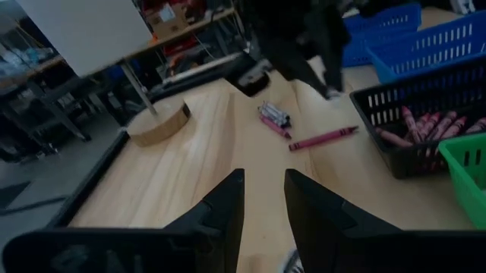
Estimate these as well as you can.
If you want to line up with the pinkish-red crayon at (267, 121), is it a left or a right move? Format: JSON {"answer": "right"}
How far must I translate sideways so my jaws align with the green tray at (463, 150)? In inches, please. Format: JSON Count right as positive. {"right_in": 6.1}
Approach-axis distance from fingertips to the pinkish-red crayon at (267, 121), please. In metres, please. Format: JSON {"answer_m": 0.290}
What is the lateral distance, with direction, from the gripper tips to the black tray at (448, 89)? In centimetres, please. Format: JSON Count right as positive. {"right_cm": 21.4}
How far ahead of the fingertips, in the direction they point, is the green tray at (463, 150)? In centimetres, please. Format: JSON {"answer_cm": 7.4}
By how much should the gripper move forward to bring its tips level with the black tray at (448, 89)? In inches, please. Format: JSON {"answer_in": 6.9}
